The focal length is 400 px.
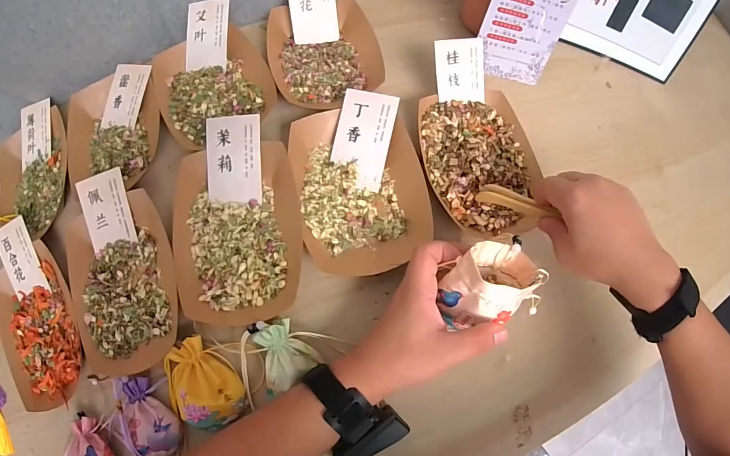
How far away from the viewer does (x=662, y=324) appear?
0.237 m

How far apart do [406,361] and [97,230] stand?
0.330 m

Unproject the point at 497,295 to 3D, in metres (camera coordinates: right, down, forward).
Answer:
(0.102, 0.052, 0.293)

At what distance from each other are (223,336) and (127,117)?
0.278 m

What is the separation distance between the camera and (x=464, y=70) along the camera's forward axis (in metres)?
0.401

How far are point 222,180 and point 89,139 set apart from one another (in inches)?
8.10

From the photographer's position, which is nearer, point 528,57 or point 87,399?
point 87,399

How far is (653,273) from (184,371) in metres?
0.396

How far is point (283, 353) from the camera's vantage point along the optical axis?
31.9 centimetres

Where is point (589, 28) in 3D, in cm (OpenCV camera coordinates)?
(32.7, -31.4, 47.6)

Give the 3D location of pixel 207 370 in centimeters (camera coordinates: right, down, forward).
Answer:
(-14.2, 12.2, 31.7)

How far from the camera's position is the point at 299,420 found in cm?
27.3

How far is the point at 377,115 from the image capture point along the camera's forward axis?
391 millimetres

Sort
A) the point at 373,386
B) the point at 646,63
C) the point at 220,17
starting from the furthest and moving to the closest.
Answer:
the point at 646,63 > the point at 220,17 > the point at 373,386

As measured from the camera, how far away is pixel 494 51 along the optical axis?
436 mm

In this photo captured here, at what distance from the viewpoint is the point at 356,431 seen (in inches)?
11.55

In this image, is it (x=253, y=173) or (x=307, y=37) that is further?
(x=307, y=37)

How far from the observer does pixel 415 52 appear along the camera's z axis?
0.468m

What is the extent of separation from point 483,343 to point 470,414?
0.111 meters

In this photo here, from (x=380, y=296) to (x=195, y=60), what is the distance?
0.352 meters

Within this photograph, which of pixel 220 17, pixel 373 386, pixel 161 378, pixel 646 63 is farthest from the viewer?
pixel 646 63

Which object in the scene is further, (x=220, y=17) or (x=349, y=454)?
(x=220, y=17)

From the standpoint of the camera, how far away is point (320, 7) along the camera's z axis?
0.429 metres
